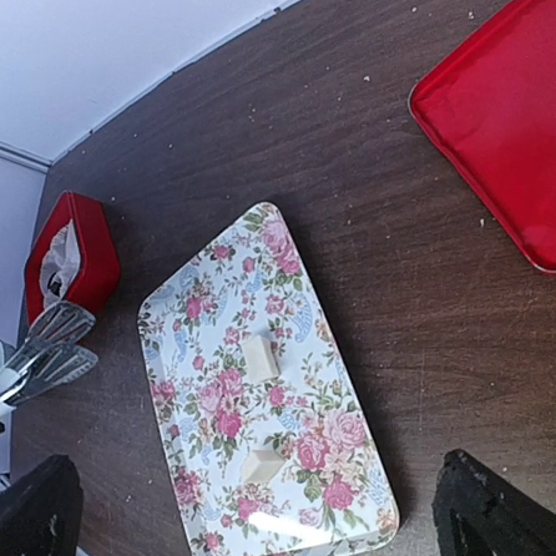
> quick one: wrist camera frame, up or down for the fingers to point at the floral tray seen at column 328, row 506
down
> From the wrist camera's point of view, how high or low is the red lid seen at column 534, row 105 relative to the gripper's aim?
up 9.0 centimeters
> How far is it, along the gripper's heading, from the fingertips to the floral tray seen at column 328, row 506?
11.4 centimeters
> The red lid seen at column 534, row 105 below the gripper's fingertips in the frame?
no
